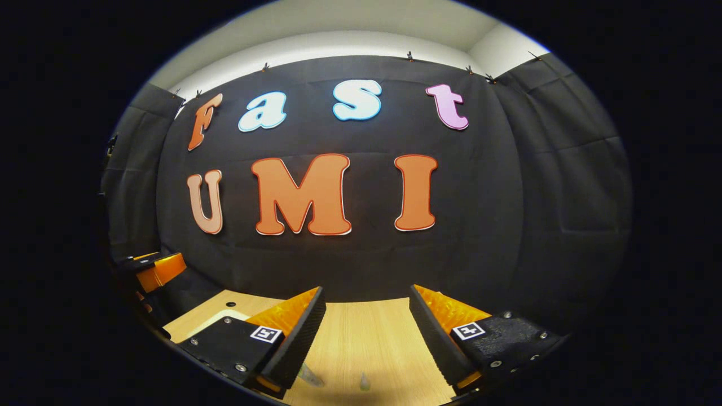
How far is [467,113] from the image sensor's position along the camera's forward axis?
56.1 centimetres

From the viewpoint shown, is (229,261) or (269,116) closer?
(269,116)

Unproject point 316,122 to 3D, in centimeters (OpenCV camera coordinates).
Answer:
(-15.7, -33.5, 54.8)

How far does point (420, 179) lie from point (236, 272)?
887 millimetres

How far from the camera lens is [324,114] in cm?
54.7

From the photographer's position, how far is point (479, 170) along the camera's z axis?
0.594 metres

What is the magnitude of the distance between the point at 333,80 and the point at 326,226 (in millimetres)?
633

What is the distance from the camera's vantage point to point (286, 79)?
504 mm

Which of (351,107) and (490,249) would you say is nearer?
(351,107)

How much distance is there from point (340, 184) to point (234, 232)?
48.1cm

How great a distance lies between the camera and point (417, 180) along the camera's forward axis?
59.3 cm

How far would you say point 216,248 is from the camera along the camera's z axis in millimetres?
600

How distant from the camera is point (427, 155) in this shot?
582 mm

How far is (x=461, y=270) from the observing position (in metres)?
0.665

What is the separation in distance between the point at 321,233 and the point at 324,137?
1.214 feet

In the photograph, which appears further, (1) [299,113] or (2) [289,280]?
(2) [289,280]

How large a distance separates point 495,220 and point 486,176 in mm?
210

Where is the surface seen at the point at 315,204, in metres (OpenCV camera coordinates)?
(-0.152, -0.016, 0.586)

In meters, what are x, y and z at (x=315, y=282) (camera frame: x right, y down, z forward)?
(-0.185, 0.331, 0.648)

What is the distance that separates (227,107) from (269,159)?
39.2 cm

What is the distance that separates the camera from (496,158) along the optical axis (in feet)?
1.859
